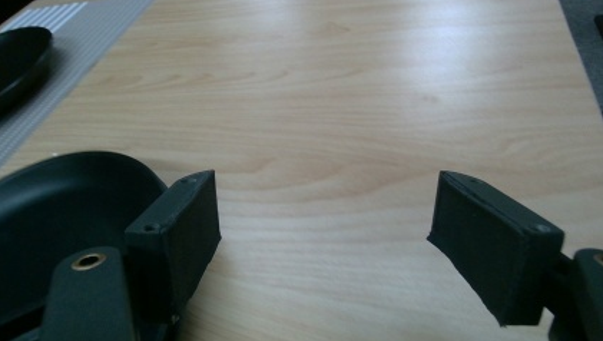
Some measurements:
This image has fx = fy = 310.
Judging by depth only, is the surface at 580,235 nearer to the viewer than the surface at 361,131?
yes
which is nearer, the surface at 58,247 or the surface at 19,122
Use a full sentence.
Of the two, the surface at 58,247 and the surface at 19,122, the one nearest the camera is the surface at 58,247.
Find the real distance, not the image one, between the surface at 297,89 and the surface at 397,96. Measure in millimetres. A rough figure will do. Use a full sentence.
Taking depth into account, the surface at 297,89 and the surface at 397,96 are 82 mm apart.
What's the distance from my viewpoint to the surface at 406,307 in millimetres? A rough figure will do. Use a full sentence.
The camera is separated from the surface at 406,307 by 150 mm.
the depth at the surface at 297,89 in millimetres? A rough figure will do. Use a full sentence.
The surface at 297,89 has a depth from the camera of 261 mm.
Range to the surface at 397,96 in millimetres? A rough figure will do. Use a full sentence.
The estimated depth of the surface at 397,96 from the camera is 231 mm.
Checking: how far is the surface at 19,122 from the surface at 361,131 in millimetres? A rough figure will do. Use a full sentence.
The distance of the surface at 19,122 from the surface at 361,131 is about 367 mm.
